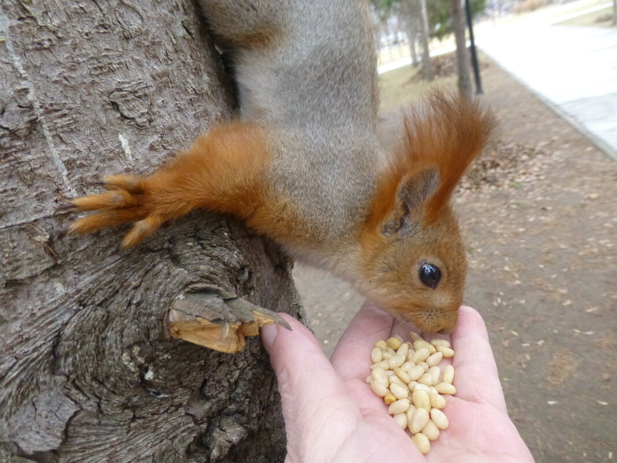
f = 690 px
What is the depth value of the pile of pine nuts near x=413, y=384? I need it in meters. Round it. Maybe 0.33 meters.
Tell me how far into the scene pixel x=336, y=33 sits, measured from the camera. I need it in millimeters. Depth: 344 millimeters.
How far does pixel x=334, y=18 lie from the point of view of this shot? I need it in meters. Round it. Looks like 0.35 meters.
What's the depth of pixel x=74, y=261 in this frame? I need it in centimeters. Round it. It's about 24 centimeters away.
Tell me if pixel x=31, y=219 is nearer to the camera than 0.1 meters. no
